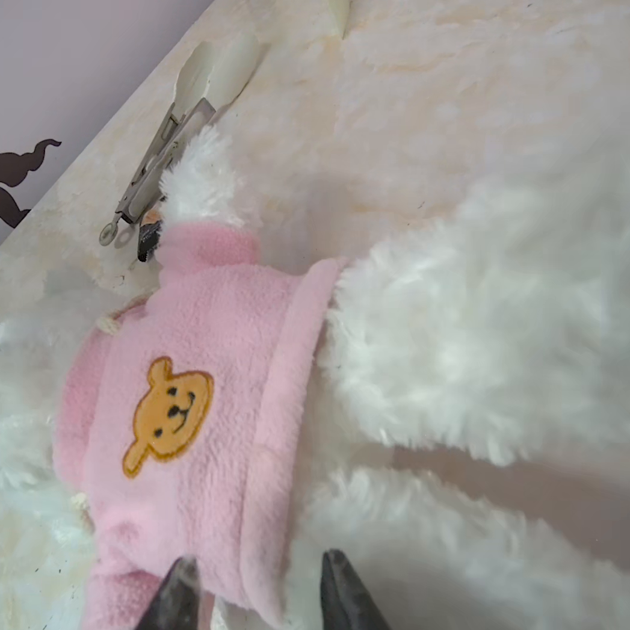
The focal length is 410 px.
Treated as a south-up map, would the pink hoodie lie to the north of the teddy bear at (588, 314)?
Yes.
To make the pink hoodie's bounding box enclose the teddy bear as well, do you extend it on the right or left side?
Right.
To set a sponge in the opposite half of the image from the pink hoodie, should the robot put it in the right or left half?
Right.
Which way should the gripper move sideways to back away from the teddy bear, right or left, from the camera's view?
Left.
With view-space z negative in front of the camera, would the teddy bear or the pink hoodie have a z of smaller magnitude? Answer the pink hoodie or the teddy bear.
The teddy bear.
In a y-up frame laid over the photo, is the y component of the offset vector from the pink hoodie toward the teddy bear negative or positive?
Positive.
